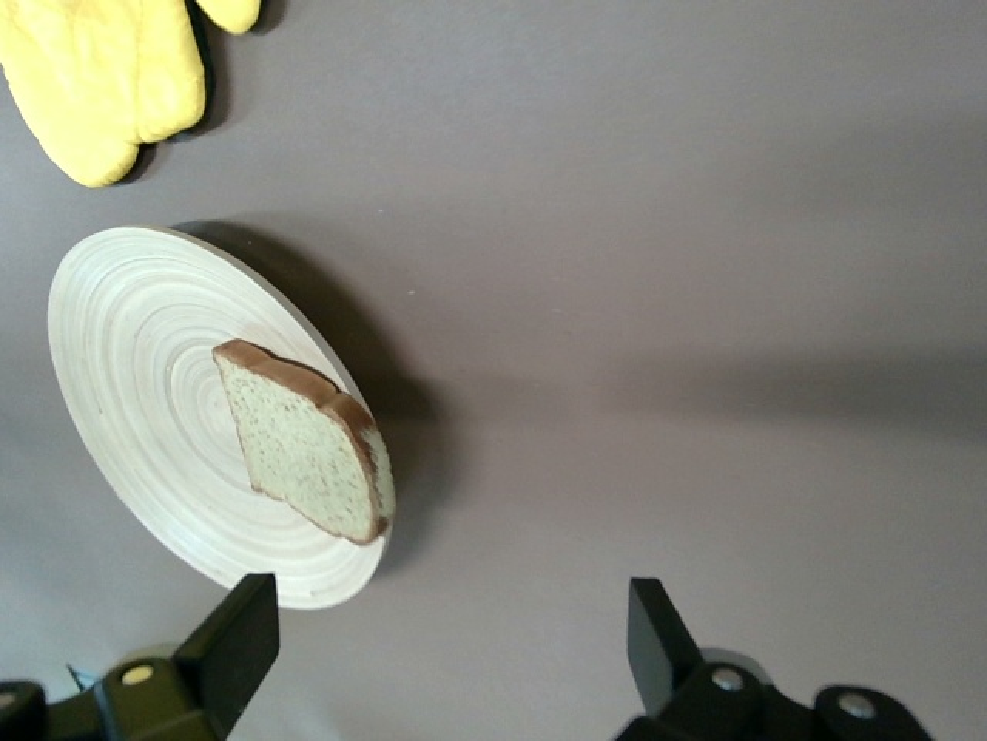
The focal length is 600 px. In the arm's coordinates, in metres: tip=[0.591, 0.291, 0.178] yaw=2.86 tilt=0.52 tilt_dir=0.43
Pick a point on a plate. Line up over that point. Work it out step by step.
Plate: at (145, 300)
Spot straight below the gripper: (608, 352)
Gap right in the image ≈ -0.309 m
Gap up in the image ≈ -0.002 m
Image right, in the arm's axes = (cos(yaw), sin(yaw)) = (cos(2.86), sin(2.86)) = (-0.961, 0.278)
Image up, in the arm's axes = (-sin(yaw), cos(yaw)) = (-0.278, -0.961)
Move = gap right * image right + gap up * image up = -0.309 * (-0.961, 0.278) + (-0.002) * (-0.278, -0.961) = (0.298, -0.084) m
New position = tip + move = (0.591, 0.291) + (0.298, -0.084) = (0.889, 0.207) m
Distance to move = sqrt(0.298^2 + (-0.084)^2) = 0.310 m
Already lined up (within 0.02 m)? 0.310 >= 0.02, so no
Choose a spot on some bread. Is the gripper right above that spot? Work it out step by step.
Bread: at (310, 440)
Spot straight below the gripper: (608, 352)
Gap right in the image ≈ -0.157 m
Gap up in the image ≈ -0.059 m
Image right, in the arm's axes = (cos(yaw), sin(yaw)) = (cos(2.86), sin(2.86)) = (-0.961, 0.278)
Image up, in the arm's axes = (-sin(yaw), cos(yaw)) = (-0.278, -0.961)
Move = gap right * image right + gap up * image up = -0.157 * (-0.961, 0.278) + (-0.059) * (-0.278, -0.961) = (0.167, 0.013) m
New position = tip + move = (0.591, 0.291) + (0.167, 0.013) = (0.758, 0.304) m
Distance to move = sqrt(0.167^2 + 0.013^2) = 0.168 m
Lined up (within 0.02 m)? 0.168 >= 0.02, so no
